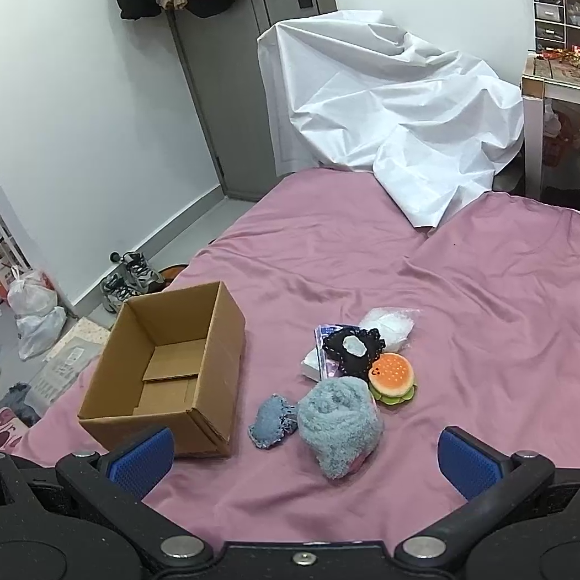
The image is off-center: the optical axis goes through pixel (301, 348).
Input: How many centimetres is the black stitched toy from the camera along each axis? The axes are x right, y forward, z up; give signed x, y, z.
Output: (5.0, 42.4, -3.7)
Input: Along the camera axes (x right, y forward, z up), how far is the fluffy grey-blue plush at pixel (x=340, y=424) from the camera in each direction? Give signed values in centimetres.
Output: (3.3, 36.0, -8.5)
